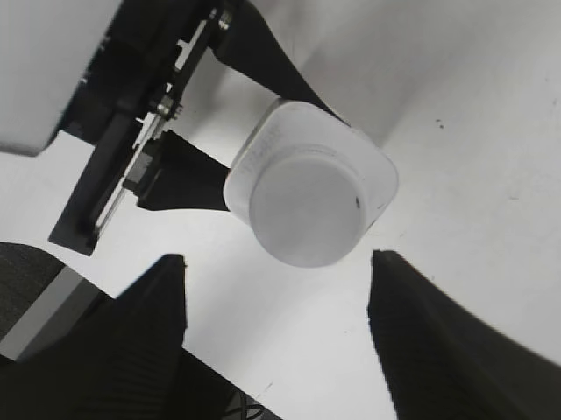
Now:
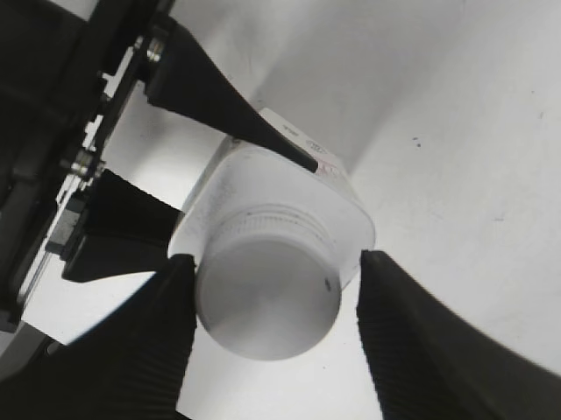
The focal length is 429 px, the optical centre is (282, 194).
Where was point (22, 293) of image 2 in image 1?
[98, 225]
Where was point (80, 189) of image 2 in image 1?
[152, 138]
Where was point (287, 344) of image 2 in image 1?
[321, 252]
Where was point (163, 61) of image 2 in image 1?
[231, 29]
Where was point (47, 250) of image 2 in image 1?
[124, 186]
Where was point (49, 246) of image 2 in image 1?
[125, 183]
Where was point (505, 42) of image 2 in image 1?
[522, 35]
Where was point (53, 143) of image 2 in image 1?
[148, 83]
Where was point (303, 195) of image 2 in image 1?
[338, 142]
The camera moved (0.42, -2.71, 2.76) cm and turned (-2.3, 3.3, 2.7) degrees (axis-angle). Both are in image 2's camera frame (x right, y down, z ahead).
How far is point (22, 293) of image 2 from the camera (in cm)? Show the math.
In image 1: (98, 225)
Lens distortion: small
Without the rotation = (98, 225) rotated by (2.3, -3.3, -2.7) degrees = (70, 218)
Disparity in y = 218 − 293 = -75 px
Pixels from centre = 218 − 194 = 24 px
Depth = (focal length × move down − pixels from centre × move ahead) ÷ disparity = (429 × (-2.71) − 24 × 2.76) ÷ (-75) = (-1162.59 − 66.24) ÷ (-75) = -1228.83 ÷ (-75) = 16.4 cm
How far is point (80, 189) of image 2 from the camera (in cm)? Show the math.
In image 1: (152, 138)
Lens distortion: small
Without the rotation = (152, 138) rotated by (2.3, -3.3, -2.7) degrees = (121, 126)
Disparity in y = 126 − 189 = -63 px
Pixels from centre = 126 − 194 = -68 px
Depth = (focal length × move down − pixels from centre × move ahead) ÷ disparity = (429 × (-2.71) − (-68) × 2.76) ÷ (-63) = (-1162.59 − (-187.68)) ÷ (-63) = -974.91 ÷ (-63) = 15.5 cm
